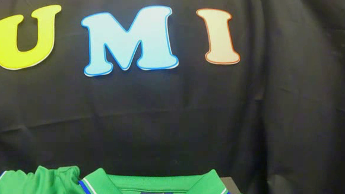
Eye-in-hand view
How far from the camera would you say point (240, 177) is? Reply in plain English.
The z-distance from the camera to point (240, 177) is 85.4 centimeters.
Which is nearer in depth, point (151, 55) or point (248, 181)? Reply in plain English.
Weighing point (151, 55) against point (248, 181) for camera distance, the nearer is point (151, 55).
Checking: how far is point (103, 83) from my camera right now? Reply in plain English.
The z-distance from the camera to point (103, 83) is 69.0 centimeters.
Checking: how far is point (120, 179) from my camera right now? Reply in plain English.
Point (120, 179) lies at roughly 22.6 centimeters from the camera.
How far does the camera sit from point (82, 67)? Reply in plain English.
The picture puts point (82, 67) at a depth of 67.7 centimeters.
